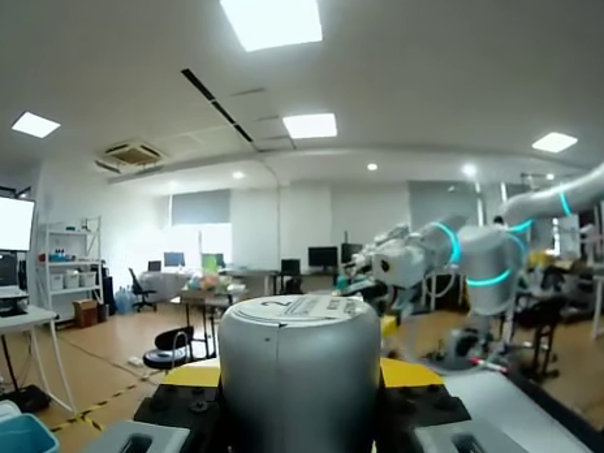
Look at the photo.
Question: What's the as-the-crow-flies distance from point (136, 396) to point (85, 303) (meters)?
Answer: 2.44

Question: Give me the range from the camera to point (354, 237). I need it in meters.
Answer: 4.75

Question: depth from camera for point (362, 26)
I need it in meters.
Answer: 1.58

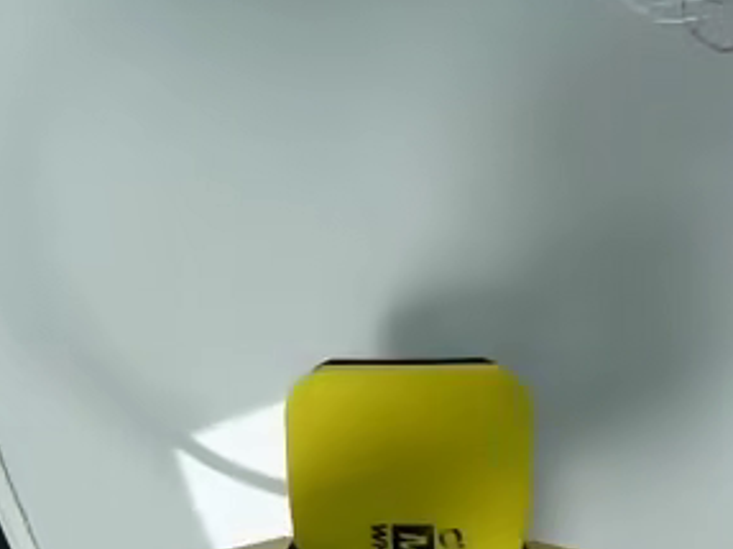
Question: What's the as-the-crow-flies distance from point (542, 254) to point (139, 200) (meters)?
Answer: 0.14

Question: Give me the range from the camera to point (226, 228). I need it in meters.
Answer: 0.18

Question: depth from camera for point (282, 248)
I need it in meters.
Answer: 0.18

